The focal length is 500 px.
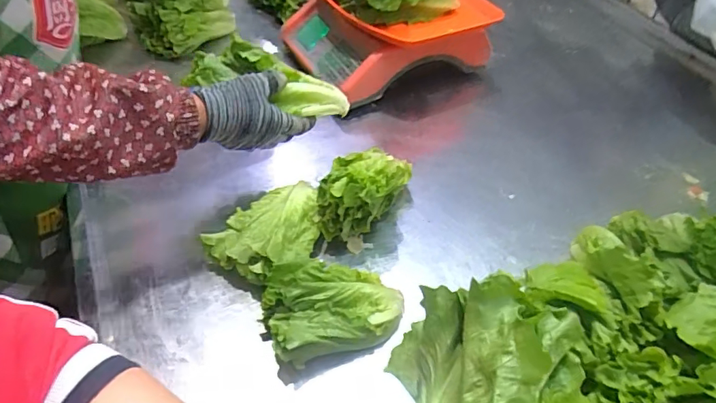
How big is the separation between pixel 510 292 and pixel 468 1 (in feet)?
2.063

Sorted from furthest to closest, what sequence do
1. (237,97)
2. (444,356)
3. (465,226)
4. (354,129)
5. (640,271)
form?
(354,129) > (465,226) > (237,97) > (640,271) > (444,356)

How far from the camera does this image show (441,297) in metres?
0.304

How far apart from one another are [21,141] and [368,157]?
14.58 inches

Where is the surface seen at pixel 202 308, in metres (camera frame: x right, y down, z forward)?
(-0.169, 0.116, 0.542)

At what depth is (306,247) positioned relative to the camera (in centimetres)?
57.4

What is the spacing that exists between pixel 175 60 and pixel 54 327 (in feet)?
2.255

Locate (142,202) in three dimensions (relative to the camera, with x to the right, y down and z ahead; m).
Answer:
(-0.303, 0.001, 0.701)

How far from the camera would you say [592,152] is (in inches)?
30.97

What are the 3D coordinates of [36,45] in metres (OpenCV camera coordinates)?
(-0.335, -0.162, 0.518)

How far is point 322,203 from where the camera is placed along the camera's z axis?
0.589 m

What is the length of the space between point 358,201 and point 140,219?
348 mm

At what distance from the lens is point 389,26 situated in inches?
29.25

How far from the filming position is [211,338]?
516 millimetres

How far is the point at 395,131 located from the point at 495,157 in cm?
15.8

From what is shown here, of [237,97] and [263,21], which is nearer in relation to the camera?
[237,97]

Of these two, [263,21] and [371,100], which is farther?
[263,21]

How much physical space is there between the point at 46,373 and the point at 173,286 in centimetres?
26.5

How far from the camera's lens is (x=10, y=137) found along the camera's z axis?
0.404 m

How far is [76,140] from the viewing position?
43.1 cm

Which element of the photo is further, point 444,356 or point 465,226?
point 465,226

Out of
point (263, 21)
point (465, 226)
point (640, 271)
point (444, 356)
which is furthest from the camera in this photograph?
point (263, 21)

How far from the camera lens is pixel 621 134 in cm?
80.3
